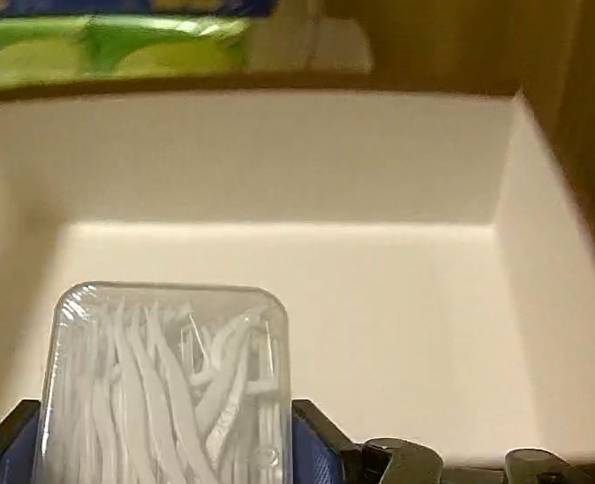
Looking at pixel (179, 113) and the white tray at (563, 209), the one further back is pixel (179, 113).
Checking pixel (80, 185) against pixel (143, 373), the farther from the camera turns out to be pixel (80, 185).
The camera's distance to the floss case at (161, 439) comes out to 11.9 centimetres.
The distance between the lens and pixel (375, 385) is 35.8 centimetres.
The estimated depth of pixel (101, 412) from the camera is 12.0 centimetres.
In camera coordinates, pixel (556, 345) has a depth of 32.2 centimetres.
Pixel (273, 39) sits 52.4 centimetres from the camera.
